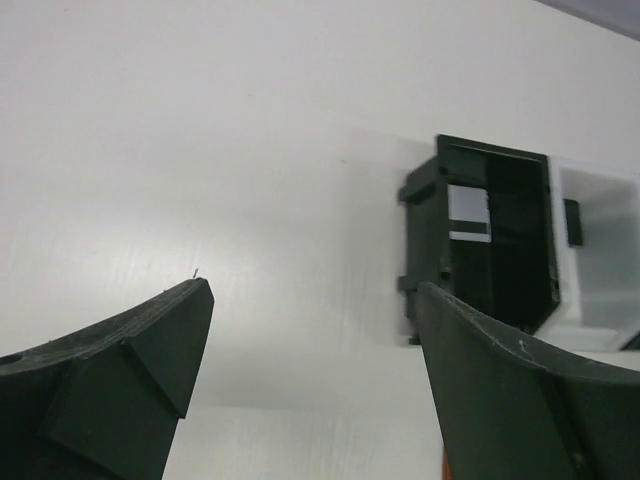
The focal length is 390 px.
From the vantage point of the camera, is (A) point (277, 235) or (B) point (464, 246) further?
(B) point (464, 246)

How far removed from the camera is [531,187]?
371 mm

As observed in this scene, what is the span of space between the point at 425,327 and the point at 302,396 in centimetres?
23.6

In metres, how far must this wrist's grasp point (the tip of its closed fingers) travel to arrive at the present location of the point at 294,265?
0.209

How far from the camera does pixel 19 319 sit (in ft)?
0.962

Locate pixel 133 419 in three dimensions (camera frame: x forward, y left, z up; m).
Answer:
(0.091, 0.045, -0.041)

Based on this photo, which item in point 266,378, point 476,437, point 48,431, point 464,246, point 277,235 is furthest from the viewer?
point 464,246

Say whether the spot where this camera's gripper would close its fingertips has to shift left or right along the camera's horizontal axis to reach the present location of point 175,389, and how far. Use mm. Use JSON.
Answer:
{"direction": "left", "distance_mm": 40}

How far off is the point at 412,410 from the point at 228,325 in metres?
0.188

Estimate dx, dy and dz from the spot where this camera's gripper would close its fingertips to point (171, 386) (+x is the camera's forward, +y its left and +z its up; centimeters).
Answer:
(-3.8, 3.9, -2.5)

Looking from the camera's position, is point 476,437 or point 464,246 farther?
point 464,246

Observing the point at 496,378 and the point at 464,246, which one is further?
the point at 464,246

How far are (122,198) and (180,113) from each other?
9.4cm

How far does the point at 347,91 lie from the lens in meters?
0.410

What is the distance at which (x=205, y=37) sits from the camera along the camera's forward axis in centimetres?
37.9

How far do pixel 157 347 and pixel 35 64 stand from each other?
357mm

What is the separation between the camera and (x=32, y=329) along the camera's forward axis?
0.294 m

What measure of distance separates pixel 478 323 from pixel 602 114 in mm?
560

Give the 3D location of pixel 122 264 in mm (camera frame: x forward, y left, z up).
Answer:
(319, 166, -17)

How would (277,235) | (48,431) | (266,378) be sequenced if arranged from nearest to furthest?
(48,431) < (266,378) < (277,235)

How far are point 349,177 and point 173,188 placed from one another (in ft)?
0.541

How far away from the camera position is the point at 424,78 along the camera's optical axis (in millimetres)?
442

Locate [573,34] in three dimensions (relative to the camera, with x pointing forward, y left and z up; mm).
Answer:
(526, -339, 284)

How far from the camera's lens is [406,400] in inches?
14.34

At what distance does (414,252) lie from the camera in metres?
0.369

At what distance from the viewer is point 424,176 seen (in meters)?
0.352

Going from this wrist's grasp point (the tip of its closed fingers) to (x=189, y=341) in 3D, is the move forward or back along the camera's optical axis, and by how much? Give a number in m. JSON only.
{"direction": "back", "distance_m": 0.024}
